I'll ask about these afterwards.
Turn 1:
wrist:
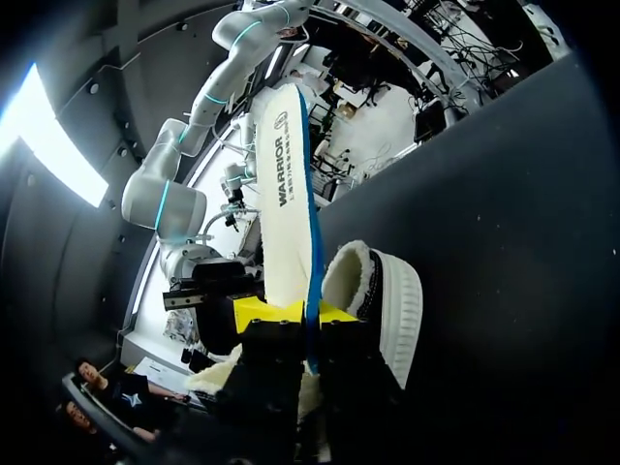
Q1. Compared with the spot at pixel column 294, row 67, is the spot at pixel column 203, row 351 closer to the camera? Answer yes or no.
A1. Yes

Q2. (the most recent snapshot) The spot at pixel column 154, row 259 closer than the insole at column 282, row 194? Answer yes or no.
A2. No

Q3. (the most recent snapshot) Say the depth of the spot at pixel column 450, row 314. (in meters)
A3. Approx. 0.10 meters

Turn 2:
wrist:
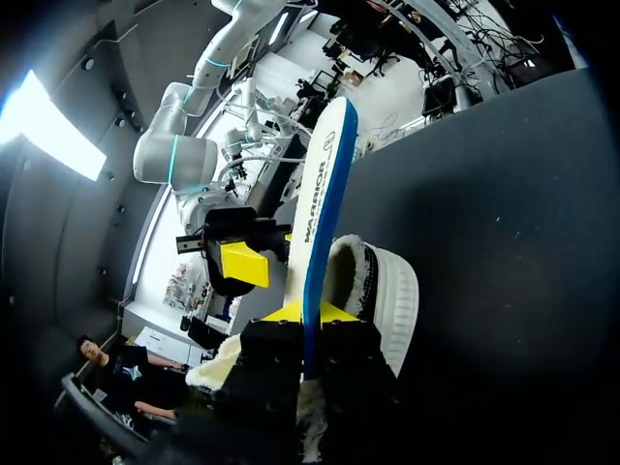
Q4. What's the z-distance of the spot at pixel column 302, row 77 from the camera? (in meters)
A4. Approx. 4.38 meters

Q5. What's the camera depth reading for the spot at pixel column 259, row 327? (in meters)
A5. Approx. 0.08 meters

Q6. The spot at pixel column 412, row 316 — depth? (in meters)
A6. Approx. 0.11 meters

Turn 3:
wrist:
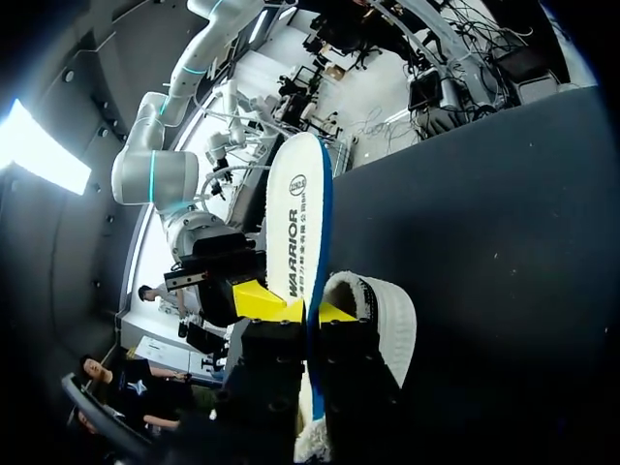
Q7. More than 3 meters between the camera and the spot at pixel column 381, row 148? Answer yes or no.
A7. No

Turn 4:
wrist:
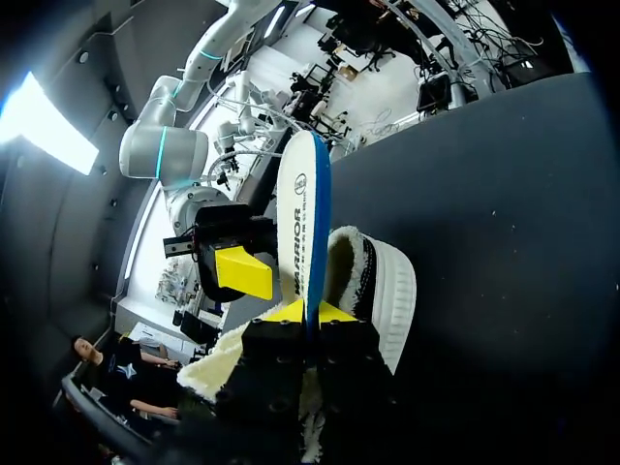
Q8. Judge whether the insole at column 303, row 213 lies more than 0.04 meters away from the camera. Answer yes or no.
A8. Yes

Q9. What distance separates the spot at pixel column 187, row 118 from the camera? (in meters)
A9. Approx. 3.56 meters

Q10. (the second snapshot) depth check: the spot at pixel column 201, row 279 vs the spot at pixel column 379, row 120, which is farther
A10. The spot at pixel column 201, row 279

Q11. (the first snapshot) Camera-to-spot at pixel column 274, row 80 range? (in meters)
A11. Approx. 4.88 meters

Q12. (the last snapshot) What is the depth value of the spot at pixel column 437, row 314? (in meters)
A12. Approx. 0.11 meters

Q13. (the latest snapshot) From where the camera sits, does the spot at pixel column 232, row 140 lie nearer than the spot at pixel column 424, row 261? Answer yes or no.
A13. No

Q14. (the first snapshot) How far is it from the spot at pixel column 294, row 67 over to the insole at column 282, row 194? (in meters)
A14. Approx. 6.77 meters

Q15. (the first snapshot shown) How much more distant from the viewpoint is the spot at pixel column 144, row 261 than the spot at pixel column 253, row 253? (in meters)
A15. Approx. 1.94 meters

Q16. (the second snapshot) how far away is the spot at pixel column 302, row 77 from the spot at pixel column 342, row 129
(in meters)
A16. Approx. 5.84 meters

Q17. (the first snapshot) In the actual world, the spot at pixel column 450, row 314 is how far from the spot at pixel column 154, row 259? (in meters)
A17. Approx. 4.67 meters

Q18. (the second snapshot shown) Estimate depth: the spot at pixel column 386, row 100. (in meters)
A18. Approx. 2.05 meters

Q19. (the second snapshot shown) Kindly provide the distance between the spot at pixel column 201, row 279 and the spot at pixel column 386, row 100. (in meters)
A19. Approx. 4.60 meters

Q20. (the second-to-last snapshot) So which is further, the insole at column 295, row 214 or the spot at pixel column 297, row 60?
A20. The spot at pixel column 297, row 60

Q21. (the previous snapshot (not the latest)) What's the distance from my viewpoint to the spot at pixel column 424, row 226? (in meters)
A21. Approx. 0.15 meters

